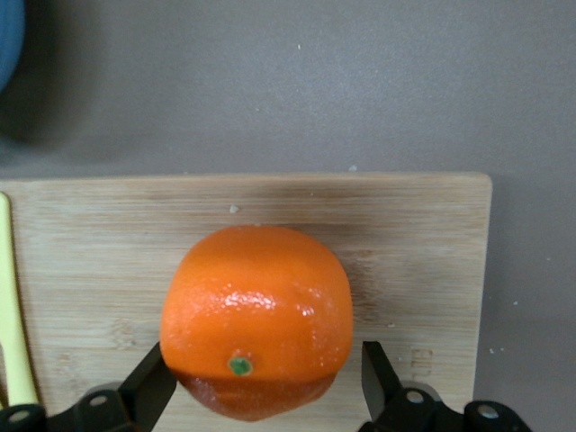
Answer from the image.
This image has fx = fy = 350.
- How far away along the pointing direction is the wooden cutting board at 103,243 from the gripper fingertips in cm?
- 1.3 centimetres
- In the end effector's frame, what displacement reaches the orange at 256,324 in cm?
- left 0.0 centimetres / up 3.4 centimetres / back 5.1 centimetres
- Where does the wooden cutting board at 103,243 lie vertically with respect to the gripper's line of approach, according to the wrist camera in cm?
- up 5.0 centimetres
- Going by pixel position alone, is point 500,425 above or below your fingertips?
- below
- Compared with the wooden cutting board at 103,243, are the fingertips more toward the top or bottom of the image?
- bottom
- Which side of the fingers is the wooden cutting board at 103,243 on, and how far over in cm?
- left 8.3 centimetres
